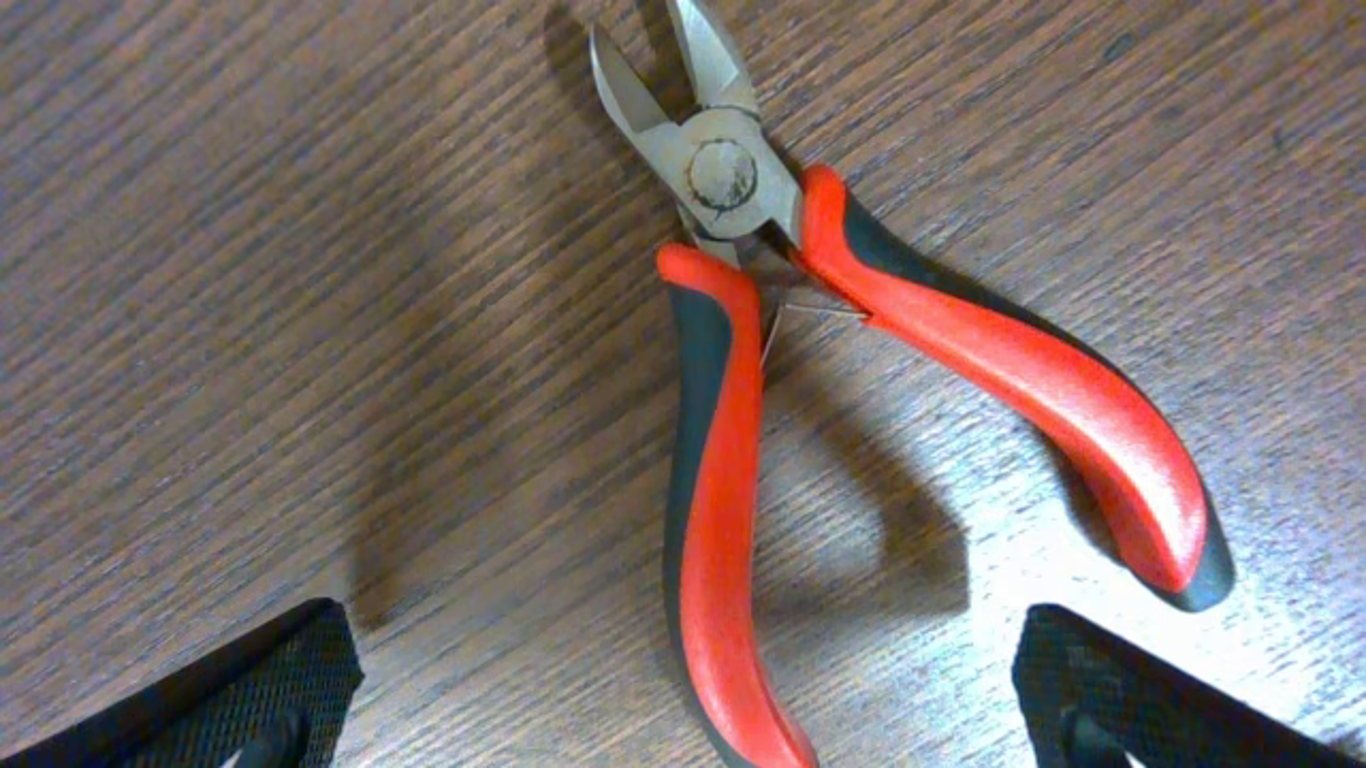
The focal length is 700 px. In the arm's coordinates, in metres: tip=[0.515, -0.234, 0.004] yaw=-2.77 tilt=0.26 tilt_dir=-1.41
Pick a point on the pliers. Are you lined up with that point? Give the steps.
Pliers: at (722, 171)
Where the gripper would land: (675, 635)
Gap right in the picture ~ 0.006 m
Gap up in the picture ~ 0.061 m
Picture right, in the arm's axes = (cos(yaw), sin(yaw)) = (cos(-2.77), sin(-2.77)) = (-0.932, -0.363)
Picture up, in the arm's axes = (-sin(yaw), cos(yaw)) = (0.363, -0.932)
Move = gap right * picture right + gap up * picture up = 0.006 * (-0.932, -0.363) + 0.061 * (0.363, -0.932) = (0.017, -0.059) m
Target = tip + move = (0.515, -0.234) + (0.017, -0.059) = (0.532, -0.293) m
Distance to move = sqrt(0.017**2 + (-0.059)**2) = 0.061 m
Lined up (within 0.02 m)? 0.061 >= 0.02, so no
